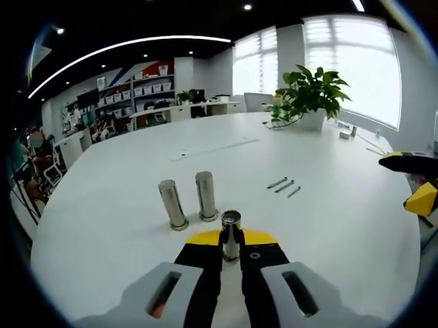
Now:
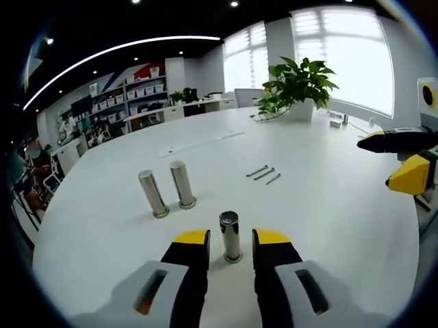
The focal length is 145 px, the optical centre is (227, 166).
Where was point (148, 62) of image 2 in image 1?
[158, 60]
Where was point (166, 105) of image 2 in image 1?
[173, 104]
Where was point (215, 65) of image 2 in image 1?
[225, 67]
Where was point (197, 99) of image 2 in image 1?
[204, 100]
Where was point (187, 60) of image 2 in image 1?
[196, 60]
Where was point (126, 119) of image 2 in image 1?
[132, 116]
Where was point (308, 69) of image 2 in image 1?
[321, 78]
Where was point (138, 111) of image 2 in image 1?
[144, 108]
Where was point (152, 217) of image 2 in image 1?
[169, 229]
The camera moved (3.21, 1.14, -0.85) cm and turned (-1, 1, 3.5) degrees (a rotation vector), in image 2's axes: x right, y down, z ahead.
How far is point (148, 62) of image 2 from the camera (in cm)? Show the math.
Same point in image 1: (158, 60)
Lens distortion: too large to triangulate
Estimated depth ≈ 357.2 cm
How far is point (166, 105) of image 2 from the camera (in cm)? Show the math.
Same point in image 1: (173, 104)
Lens distortion: too large to triangulate
Estimated depth ≈ 321.4 cm
